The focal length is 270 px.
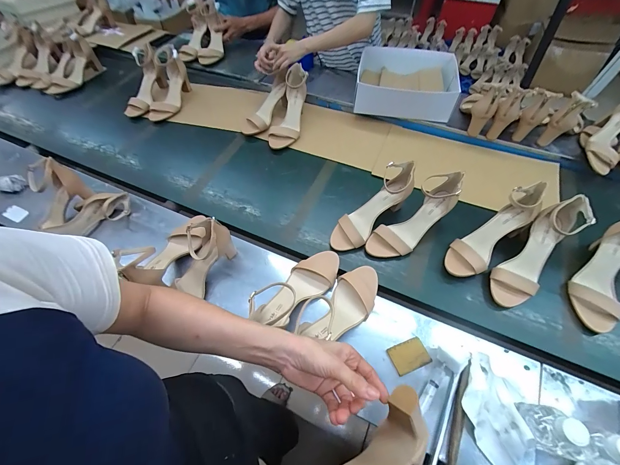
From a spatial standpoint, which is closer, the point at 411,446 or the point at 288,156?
the point at 411,446

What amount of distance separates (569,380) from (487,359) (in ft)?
0.501

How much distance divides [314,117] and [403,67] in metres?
0.434

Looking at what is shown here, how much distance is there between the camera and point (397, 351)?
1.770ft

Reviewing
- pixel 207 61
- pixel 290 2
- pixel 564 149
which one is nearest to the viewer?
pixel 564 149

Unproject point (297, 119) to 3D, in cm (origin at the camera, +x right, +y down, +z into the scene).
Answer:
(-4.7, -42.7, 102.7)

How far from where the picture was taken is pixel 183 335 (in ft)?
1.137

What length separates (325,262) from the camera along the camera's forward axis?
62.5 cm

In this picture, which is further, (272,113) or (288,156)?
(272,113)

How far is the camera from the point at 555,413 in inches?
16.42

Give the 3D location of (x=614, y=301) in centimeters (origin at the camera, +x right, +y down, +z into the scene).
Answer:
(67.8, 15.3, 60.3)

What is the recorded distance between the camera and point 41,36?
4.045 ft

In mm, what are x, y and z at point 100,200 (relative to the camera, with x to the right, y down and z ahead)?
(-568, -87, 734)

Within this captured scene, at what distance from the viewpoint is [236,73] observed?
1.167 m

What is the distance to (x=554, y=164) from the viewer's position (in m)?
0.850

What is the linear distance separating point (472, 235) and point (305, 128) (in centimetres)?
65.4

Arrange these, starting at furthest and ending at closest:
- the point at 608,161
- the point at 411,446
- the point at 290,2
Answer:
the point at 290,2 → the point at 608,161 → the point at 411,446

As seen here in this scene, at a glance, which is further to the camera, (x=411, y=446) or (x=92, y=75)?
(x=92, y=75)

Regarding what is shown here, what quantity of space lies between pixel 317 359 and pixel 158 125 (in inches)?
44.48

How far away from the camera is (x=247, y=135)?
973mm

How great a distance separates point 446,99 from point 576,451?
35.81 inches

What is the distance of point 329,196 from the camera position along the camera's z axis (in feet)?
2.706

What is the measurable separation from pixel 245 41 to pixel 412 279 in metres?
1.376
